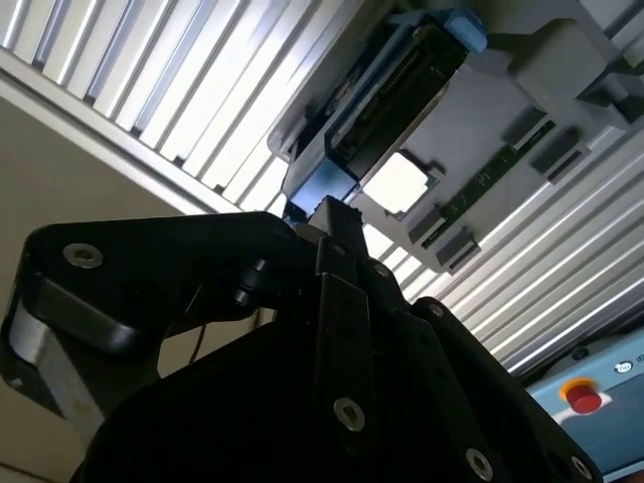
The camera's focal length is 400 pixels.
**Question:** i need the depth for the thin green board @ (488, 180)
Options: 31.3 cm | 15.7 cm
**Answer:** 31.3 cm

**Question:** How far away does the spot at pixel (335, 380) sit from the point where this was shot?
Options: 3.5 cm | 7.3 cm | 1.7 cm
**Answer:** 7.3 cm

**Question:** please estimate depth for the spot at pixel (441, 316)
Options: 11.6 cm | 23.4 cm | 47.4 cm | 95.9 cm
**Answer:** 11.6 cm

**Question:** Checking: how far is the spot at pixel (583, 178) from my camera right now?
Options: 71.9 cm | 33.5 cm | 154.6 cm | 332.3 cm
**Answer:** 33.5 cm

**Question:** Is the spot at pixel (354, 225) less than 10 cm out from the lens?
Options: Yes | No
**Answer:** No

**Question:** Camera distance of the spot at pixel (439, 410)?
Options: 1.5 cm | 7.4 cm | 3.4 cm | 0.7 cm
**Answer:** 7.4 cm

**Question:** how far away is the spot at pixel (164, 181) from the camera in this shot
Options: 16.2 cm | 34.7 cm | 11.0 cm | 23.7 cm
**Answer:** 34.7 cm

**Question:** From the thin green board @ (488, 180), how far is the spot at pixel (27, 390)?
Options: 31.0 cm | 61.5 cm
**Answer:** 31.0 cm

